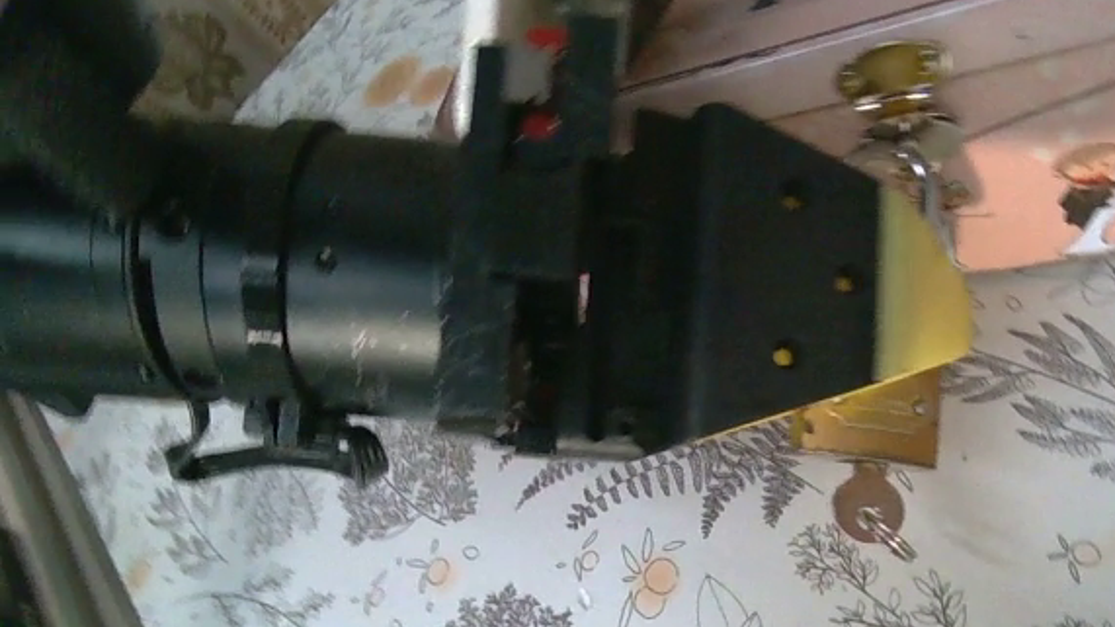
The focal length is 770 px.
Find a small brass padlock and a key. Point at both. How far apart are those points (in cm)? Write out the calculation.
Small brass padlock: pixel (873, 426), depth: about 15.3 cm
Key: pixel (873, 508), depth: about 19.8 cm
Difference across the image: about 2.6 cm
Depth difference = 19.8 - 15.3 = 4.5 cm
Distance = sqrt(difference across the image^2 + depth difference^2) = sqrt(2.6^2 + 4.5^2) = 5.2 cm
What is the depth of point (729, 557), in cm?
21.0
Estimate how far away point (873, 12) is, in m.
0.16
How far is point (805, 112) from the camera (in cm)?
17.0
